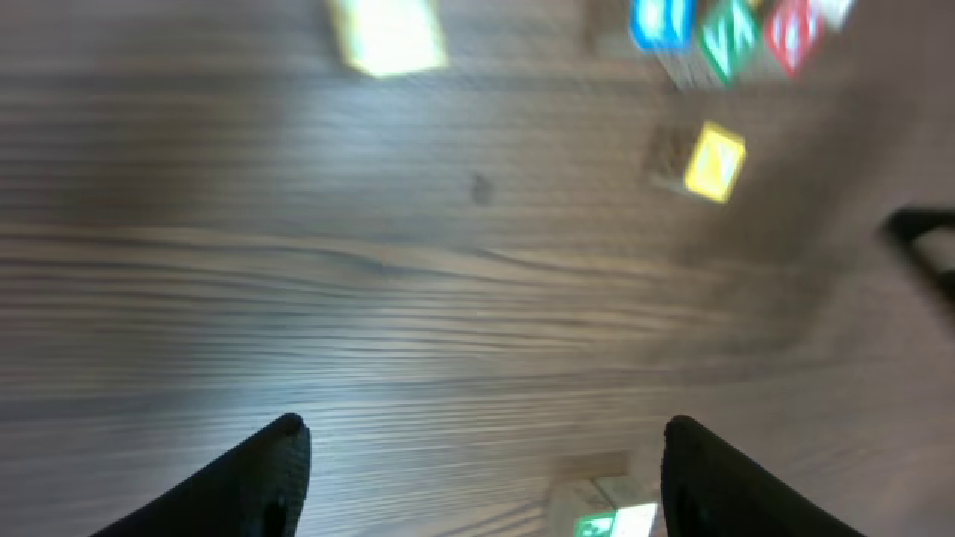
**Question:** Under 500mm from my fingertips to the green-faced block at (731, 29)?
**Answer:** Yes

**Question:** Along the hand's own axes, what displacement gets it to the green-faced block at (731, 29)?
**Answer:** 114mm right, 75mm up and 171mm forward

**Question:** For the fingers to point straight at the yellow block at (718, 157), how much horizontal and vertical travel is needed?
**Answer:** 117mm right and 18mm up

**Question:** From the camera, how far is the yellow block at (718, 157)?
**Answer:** 235mm

